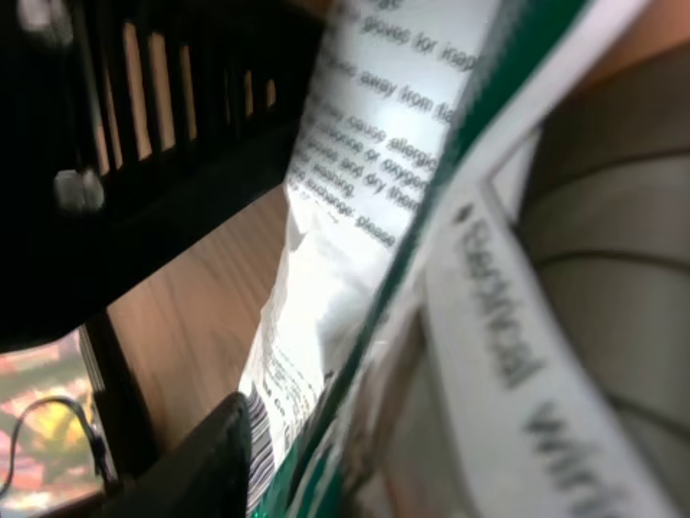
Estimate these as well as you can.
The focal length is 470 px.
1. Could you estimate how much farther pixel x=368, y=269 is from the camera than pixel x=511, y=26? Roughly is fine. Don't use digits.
Three centimetres
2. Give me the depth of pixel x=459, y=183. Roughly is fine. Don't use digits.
Eight centimetres
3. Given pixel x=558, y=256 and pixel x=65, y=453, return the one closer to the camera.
Pixel x=558, y=256
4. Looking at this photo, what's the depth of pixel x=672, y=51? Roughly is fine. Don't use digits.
Six centimetres
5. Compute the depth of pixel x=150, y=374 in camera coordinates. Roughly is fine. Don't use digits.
Thirty-two centimetres
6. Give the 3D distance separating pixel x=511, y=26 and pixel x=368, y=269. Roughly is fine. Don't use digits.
Five centimetres
